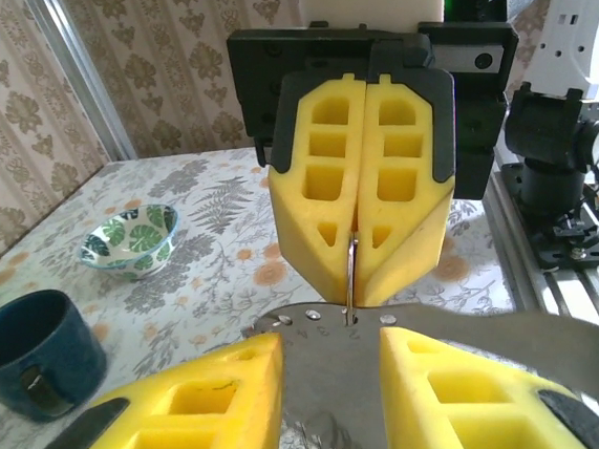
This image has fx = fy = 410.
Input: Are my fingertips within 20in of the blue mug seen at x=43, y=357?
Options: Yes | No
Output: Yes
